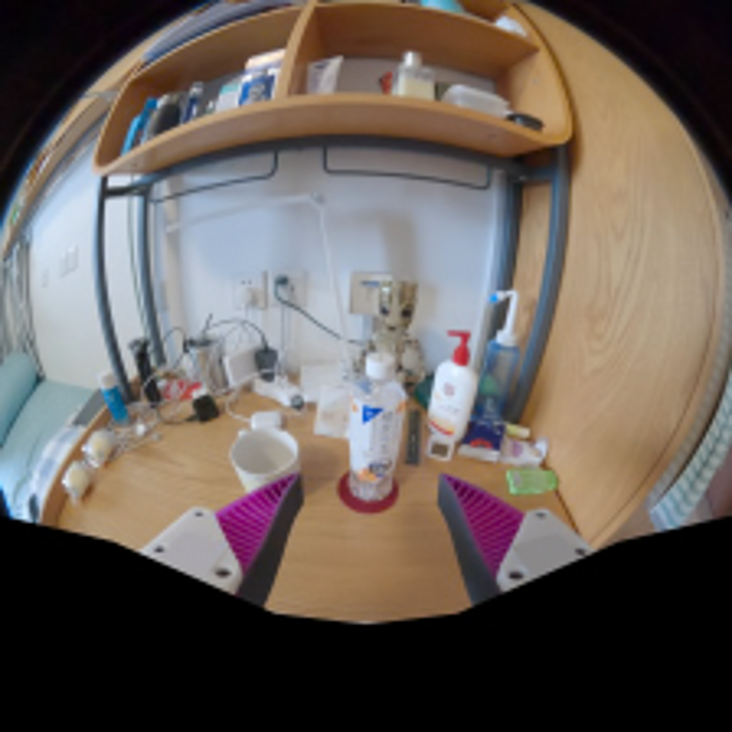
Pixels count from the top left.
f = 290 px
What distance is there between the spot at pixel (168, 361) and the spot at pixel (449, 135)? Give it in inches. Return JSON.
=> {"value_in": 33.1}
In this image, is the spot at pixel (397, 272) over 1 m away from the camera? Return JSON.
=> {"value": false}
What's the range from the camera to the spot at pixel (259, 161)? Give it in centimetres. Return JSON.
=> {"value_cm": 45.2}
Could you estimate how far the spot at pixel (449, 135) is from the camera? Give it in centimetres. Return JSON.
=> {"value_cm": 32.7}
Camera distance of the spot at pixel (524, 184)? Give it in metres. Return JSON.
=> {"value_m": 0.429}
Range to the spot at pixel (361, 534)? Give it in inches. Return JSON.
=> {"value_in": 12.6}
